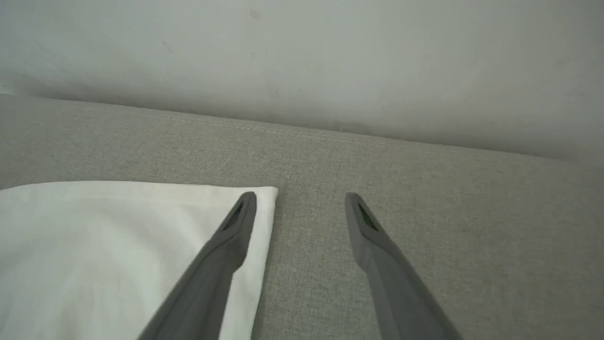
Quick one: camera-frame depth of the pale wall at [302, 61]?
9 inches from the camera.
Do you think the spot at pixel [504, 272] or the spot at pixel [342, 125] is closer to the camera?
Going with the spot at pixel [504, 272].
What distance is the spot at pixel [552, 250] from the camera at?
It's 7 inches away.
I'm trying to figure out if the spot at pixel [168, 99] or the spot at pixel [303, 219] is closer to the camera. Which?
The spot at pixel [303, 219] is nearer the lens.
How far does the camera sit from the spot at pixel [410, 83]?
It's about 9 inches away.
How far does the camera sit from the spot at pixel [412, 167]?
Approximately 8 inches.
